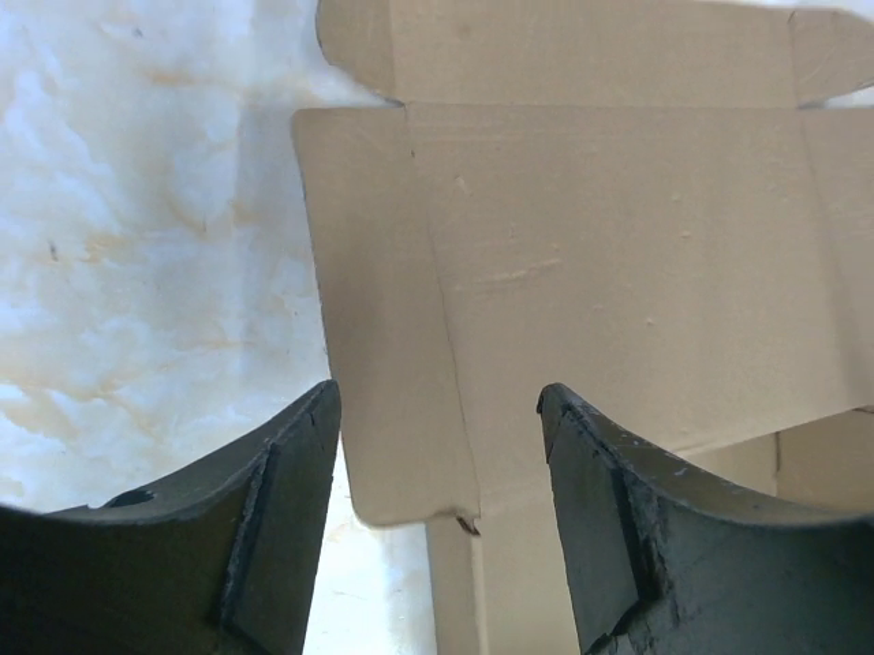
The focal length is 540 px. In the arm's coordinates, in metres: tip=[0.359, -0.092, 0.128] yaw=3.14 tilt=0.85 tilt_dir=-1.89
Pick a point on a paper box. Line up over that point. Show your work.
Paper box: at (608, 198)
Going straight down, the gripper lands at: (389, 362)
Error right in the picture ≈ 0.120 m
Error up in the picture ≈ 0.076 m
Picture right, in the arm's axes = (cos(yaw), sin(yaw)) = (cos(3.14), sin(3.14)) = (-1.000, 0.002)
Picture up, in the arm's axes = (-sin(yaw), cos(yaw)) = (-0.002, -1.000)
Move = error right × picture right + error up × picture up = 0.120 × (-1.000, 0.002) + 0.076 × (-0.002, -1.000) = (-0.120, -0.076) m
Target = tip + move = (0.359, -0.092) + (-0.120, -0.076) = (0.239, -0.168) m
Distance to move = √((-0.120)² + (-0.076)²) = 0.142 m
Already lined up (within 0.02 m)? 0.142 ≥ 0.02, so no
